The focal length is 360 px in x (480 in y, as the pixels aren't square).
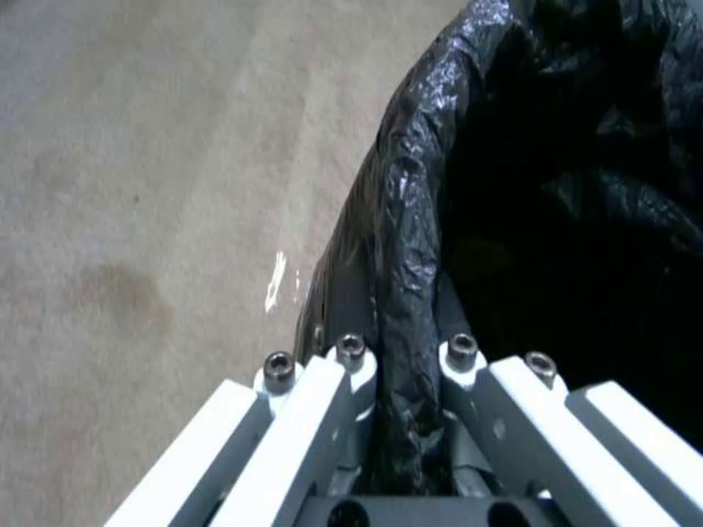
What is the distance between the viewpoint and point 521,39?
0.470 feet

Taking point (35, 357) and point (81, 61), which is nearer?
point (35, 357)

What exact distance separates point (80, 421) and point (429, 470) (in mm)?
424

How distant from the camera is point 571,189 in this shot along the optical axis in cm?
20.3

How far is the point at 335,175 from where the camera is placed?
0.687 meters

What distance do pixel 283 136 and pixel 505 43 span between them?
0.577m

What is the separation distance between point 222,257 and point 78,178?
7.76 inches

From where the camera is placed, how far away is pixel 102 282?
1.416 ft

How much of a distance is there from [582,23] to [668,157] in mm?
80

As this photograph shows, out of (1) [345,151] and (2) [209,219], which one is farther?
(1) [345,151]

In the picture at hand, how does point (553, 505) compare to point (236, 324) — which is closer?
point (553, 505)

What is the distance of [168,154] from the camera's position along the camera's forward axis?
54.5 cm

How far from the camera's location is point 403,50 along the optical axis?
40.98 inches

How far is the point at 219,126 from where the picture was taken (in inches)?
24.11

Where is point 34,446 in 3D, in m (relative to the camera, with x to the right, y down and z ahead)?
(-0.312, 0.136, 0.346)

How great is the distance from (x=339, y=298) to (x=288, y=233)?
48.7 centimetres

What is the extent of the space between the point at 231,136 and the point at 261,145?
52 millimetres

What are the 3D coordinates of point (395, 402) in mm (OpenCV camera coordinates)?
(10, 26, 87)

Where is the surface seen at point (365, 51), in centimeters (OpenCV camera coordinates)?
(3.2, -41.5, 94.1)

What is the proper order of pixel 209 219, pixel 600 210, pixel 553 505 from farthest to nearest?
pixel 209 219
pixel 600 210
pixel 553 505

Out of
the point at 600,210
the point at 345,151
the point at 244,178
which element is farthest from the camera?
the point at 345,151

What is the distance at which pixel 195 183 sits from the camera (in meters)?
0.545

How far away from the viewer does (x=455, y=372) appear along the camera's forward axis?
0.288 ft
